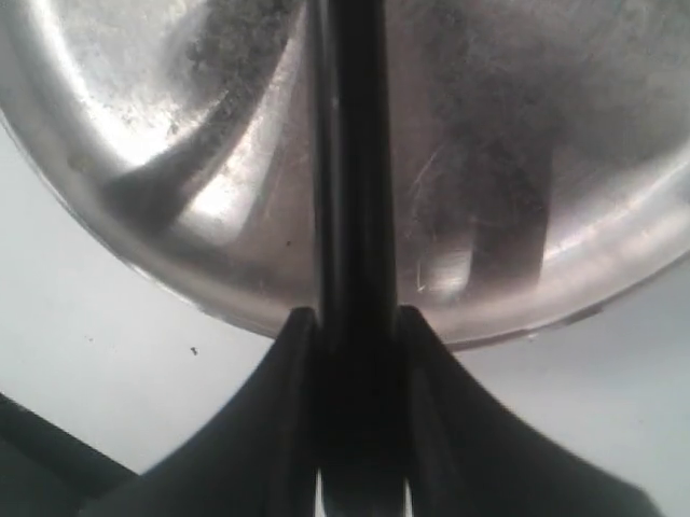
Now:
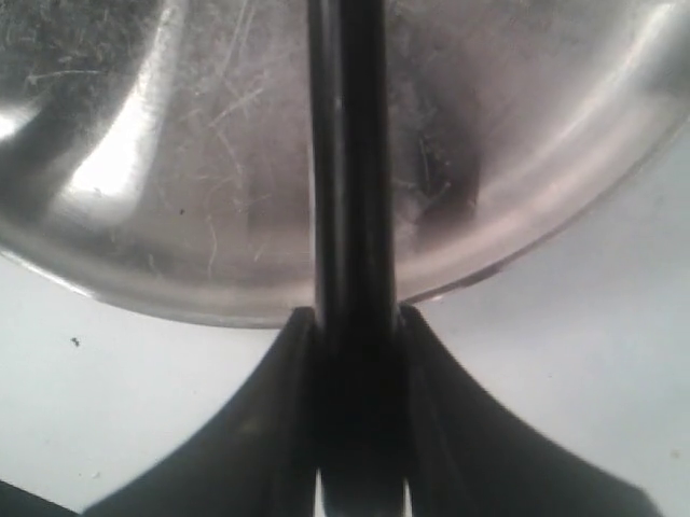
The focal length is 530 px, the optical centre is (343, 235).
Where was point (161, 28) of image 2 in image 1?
[279, 87]
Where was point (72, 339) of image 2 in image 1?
[191, 349]
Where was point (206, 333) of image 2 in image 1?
hidden
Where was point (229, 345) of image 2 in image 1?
hidden
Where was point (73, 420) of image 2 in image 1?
[189, 420]
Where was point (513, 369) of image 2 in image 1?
[603, 413]
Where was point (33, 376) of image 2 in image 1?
[159, 378]
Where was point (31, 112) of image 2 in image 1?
[171, 156]
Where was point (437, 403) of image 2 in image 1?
on the gripper
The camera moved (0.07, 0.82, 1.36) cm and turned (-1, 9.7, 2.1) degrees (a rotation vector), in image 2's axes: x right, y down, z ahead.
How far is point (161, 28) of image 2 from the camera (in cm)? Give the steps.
Match in image 1: (279, 87)
Lens distortion: small
With the camera's turn undone = (279, 87) rotated by (1, -9.7, -2.1) degrees = (179, 76)
Disparity in y = 76 − 28 = 48 px
Pixels from centre = 76 − 235 = -159 px
Depth = (focal length × move down − pixels from centre × move ahead) / disparity = (530 × 0.82 − (-159) × 1.36) / 48 = (434.6 − (-216.24)) / 48 = 650.84 / 48 = 13.6 cm
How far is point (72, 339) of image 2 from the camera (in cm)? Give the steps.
Match in image 1: (191, 349)
Lens distortion: small
With the camera's turn undone = (191, 349) rotated by (1, -9.7, -2.1) degrees = (93, 354)
Disparity in x = 93 − 72 = 21 px
Pixels from centre = 93 − 343 = -250 px
Depth = (focal length × move right − pixels from centre × move ahead) / disparity = (530 × 0.07 − (-250) × 1.36) / 21 = (37.1 − (-340)) / 21 = 377.1 / 21 = 18.0 cm
